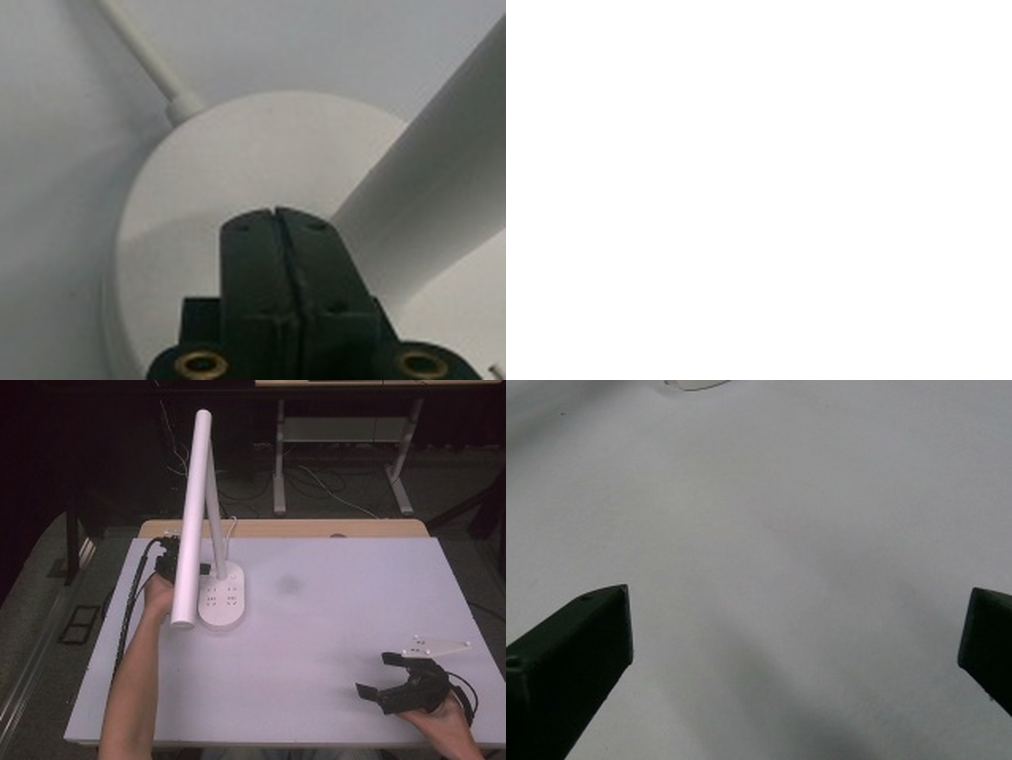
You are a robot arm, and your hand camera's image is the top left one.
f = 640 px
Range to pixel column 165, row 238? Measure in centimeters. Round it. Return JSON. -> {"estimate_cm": 13}
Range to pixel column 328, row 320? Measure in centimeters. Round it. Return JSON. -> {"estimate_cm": 8}
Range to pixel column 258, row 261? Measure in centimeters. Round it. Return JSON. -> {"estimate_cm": 9}
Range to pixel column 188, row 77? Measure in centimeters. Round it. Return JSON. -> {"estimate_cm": 19}
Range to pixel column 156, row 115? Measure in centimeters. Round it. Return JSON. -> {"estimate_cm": 18}
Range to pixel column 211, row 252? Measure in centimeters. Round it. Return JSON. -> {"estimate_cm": 13}
